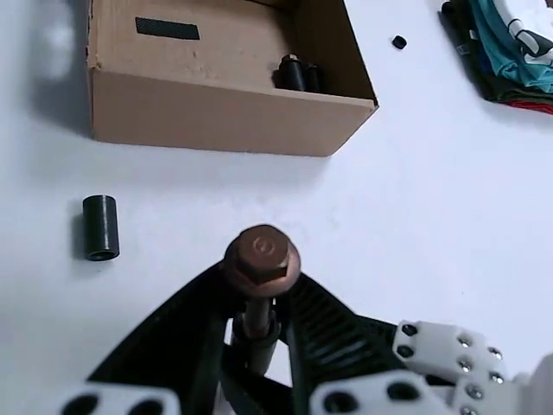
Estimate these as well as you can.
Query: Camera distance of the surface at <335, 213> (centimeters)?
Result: Close to 30.9 cm.
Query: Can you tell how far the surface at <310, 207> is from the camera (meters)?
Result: Roughly 0.303 m from the viewpoint.
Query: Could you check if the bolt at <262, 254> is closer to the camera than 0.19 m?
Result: yes
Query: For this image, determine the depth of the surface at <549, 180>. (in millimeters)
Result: That's 449 mm.
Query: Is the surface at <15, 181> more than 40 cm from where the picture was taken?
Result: no
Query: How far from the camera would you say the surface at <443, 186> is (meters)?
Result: Close to 0.373 m.
